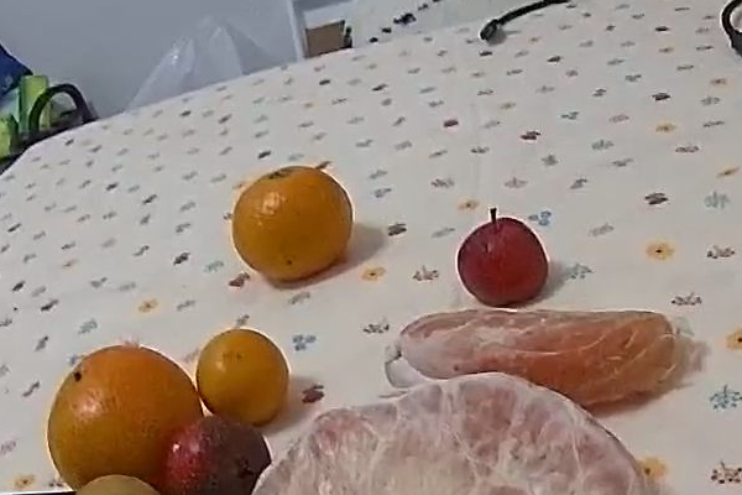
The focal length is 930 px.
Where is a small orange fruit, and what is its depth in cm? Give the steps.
Pixel: (291, 222)
Endpoints: (233, 223), (351, 223)
Span in the image = 351 - 233 = 118 px
Physical span ≈ 3.9 cm
Depth = focal length × physical span / span in the image = 930 × 3.9 / 118 = 30.7 cm
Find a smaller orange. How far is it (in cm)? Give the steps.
Pixel: (244, 373)
Endpoints: (198, 359), (288, 390)
Span in the image = √((288 - 198)² + (390 - 359)²) = 95 px
Physical span ≈ 2.5 cm
Depth = focal length × physical span / span in the image = 930 × 2.5 / 95 = 24.5 cm
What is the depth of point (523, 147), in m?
0.341
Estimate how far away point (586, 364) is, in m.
0.207
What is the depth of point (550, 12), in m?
0.476
